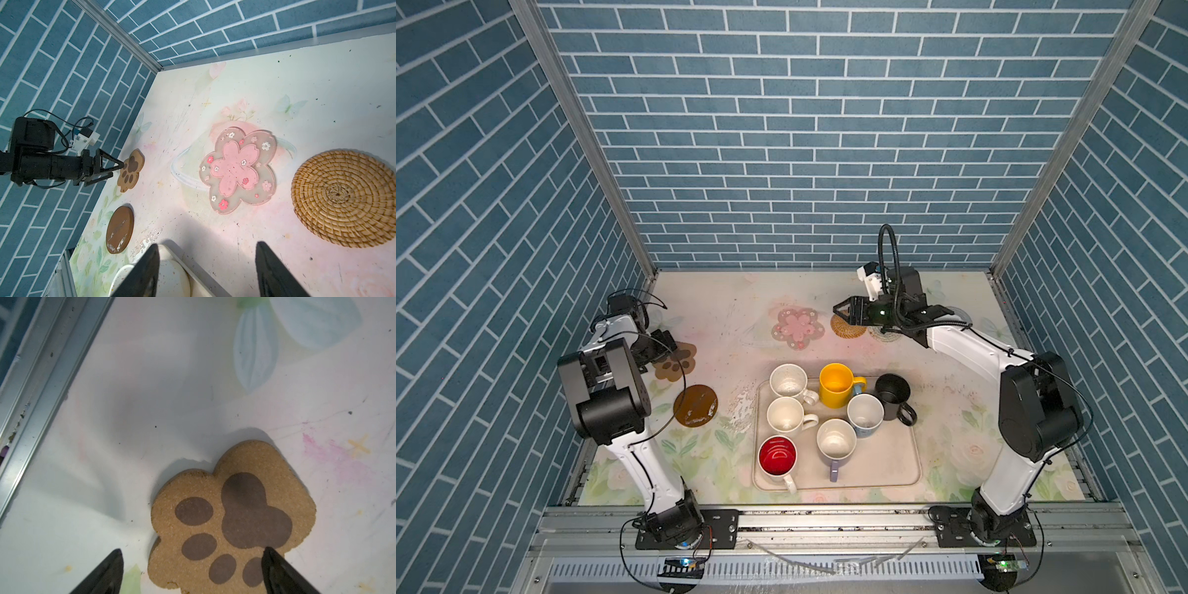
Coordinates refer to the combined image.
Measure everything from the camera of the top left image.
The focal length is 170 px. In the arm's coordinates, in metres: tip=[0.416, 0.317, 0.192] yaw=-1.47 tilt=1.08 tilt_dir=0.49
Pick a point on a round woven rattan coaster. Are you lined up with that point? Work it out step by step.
Round woven rattan coaster: pixel (349, 198)
Spot straight below the gripper: (281, 251)
Error right in the picture ≈ 0.089 m
Error up in the picture ≈ 0.052 m
Picture right, in the arm's axes = (cos(yaw), sin(yaw)) = (cos(-1.47), sin(-1.47)) = (0.101, -0.995)
Picture up, in the arm's axes = (-sin(yaw), cos(yaw)) = (0.995, 0.101)
Move = error right × picture right + error up × picture up = 0.089 × (0.101, -0.995) + 0.052 × (0.995, 0.101) = (0.061, -0.083) m
New position = tip + move = (0.416, 0.317) + (0.061, -0.083) = (0.477, 0.234) m
Length of the move = √(0.061² + (-0.083)²) = 0.103 m
Lined up (within 0.02 m)? 0.103 ≥ 0.02, so no
